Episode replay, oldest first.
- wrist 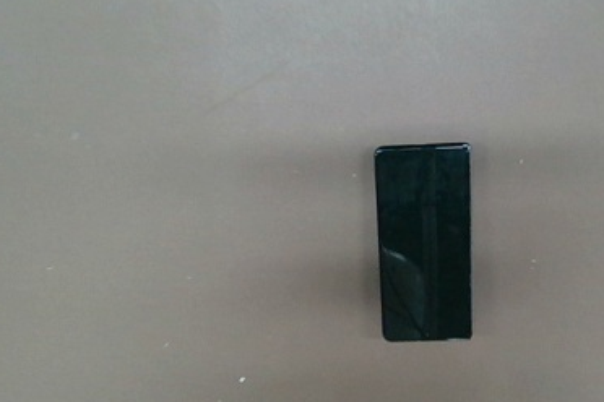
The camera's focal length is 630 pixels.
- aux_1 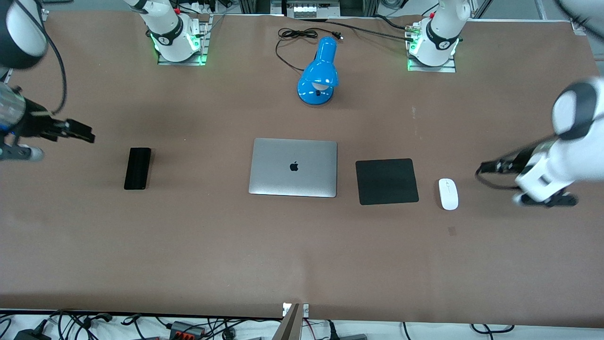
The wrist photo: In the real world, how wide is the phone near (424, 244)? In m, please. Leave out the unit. 0.071
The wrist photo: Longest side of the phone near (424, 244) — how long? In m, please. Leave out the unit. 0.157
